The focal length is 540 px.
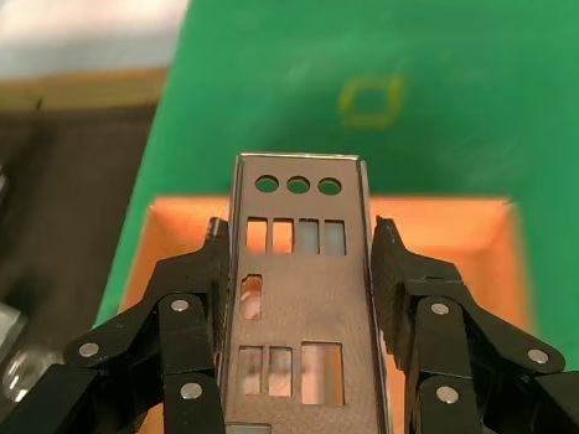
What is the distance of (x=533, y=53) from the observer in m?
0.360

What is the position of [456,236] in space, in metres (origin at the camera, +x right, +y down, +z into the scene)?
(0.091, 0.011, 0.297)

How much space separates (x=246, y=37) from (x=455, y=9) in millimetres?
155

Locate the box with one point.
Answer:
[456,232]

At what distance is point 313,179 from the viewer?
0.189 m

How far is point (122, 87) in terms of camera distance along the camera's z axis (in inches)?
21.23

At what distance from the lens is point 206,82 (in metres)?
0.399

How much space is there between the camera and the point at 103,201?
47.5 cm

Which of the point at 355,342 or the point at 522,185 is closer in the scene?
the point at 355,342

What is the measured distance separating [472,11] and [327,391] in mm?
336

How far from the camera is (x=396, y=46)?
1.264ft

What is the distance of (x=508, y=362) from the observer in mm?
109

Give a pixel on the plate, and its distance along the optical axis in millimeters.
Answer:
(296,300), 159 millimeters

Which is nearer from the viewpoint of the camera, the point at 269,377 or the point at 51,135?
the point at 269,377

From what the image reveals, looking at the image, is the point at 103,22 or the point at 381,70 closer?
the point at 381,70

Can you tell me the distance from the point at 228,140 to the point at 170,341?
0.895ft

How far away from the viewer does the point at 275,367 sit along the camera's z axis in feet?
0.481

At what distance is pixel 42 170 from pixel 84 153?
0.043 meters

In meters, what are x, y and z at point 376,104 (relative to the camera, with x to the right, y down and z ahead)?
(0.057, -0.074, 0.361)
